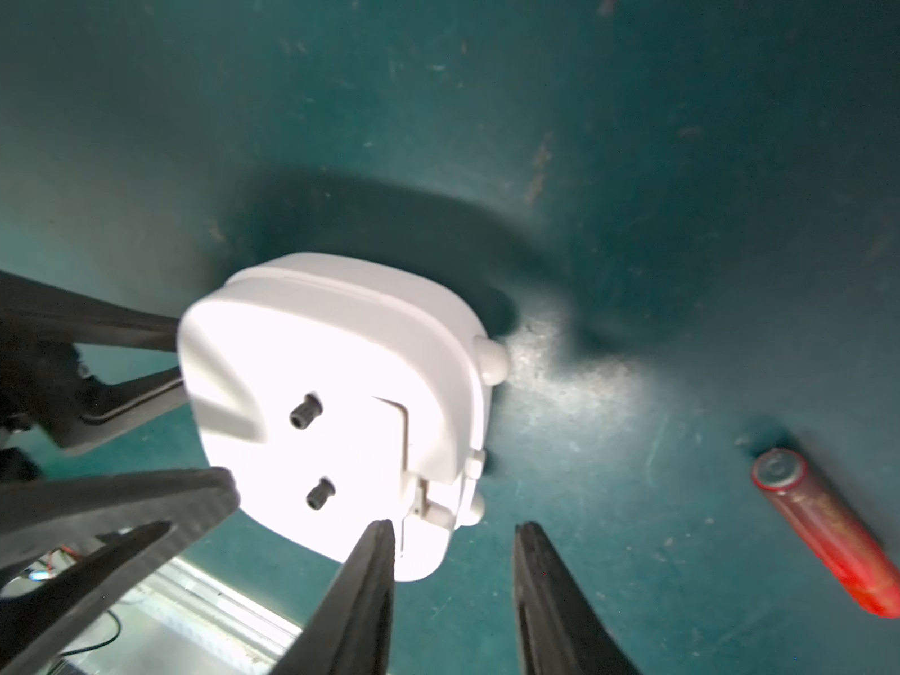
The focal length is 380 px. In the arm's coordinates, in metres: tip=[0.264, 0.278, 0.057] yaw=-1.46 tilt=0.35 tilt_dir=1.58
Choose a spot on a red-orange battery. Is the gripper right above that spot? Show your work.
Red-orange battery: at (832, 530)
Spot straight below the gripper: (483, 475)
Offset right in the image ≈ 0.092 m
Offset up in the image ≈ -0.001 m
Image right, in the arm's axes = (cos(yaw), sin(yaw)) = (cos(-1.46), sin(-1.46)) = (0.111, -0.994)
Image up, in the arm's axes = (-sin(yaw), cos(yaw)) = (0.994, 0.111)
Move = offset right × image right + offset up × image up = 0.092 × (0.111, -0.994) + (-0.001) × (0.994, 0.111) = (0.009, -0.092) m
New position = tip + move = (0.264, 0.278) + (0.009, -0.092) = (0.273, 0.186) m
Length of the move = √(0.009² + (-0.092)²) = 0.092 m
Lined up (within 0.02 m)? 0.092 ≥ 0.02, so no
